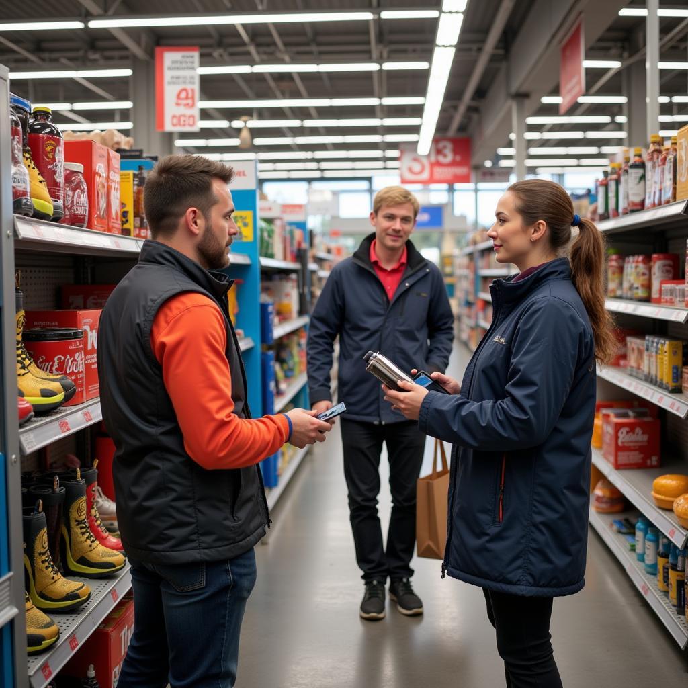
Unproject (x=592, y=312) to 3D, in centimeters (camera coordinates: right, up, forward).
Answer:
(67, 9, 196)

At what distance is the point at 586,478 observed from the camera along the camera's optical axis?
76.0 inches

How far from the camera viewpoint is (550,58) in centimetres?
905

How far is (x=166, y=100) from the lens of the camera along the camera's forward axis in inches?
367

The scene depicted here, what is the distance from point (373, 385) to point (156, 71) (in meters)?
8.09

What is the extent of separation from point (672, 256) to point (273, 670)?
2.73m

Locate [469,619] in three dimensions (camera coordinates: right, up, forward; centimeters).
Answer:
(58, -127, 336)

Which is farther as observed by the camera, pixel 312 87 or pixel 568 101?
pixel 312 87

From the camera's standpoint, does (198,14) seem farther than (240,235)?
Yes

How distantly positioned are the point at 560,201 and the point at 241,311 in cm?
299

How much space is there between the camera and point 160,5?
10.5 metres

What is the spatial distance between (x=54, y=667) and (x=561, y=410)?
4.80 ft

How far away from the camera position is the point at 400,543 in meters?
3.43

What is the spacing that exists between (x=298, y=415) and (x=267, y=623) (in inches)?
72.8

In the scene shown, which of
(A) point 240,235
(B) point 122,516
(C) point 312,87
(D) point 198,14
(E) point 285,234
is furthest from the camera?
(C) point 312,87

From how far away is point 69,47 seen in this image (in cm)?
1207

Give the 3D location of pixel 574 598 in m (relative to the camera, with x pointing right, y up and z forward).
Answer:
(1.14, -1.26, 3.59)

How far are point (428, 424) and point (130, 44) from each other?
34.1 ft

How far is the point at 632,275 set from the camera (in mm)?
4016

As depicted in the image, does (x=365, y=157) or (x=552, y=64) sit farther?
(x=365, y=157)

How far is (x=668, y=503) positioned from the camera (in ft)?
10.6

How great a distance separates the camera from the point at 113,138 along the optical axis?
3.21 m

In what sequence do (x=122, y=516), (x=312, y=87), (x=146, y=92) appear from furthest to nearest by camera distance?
(x=312, y=87) → (x=146, y=92) → (x=122, y=516)
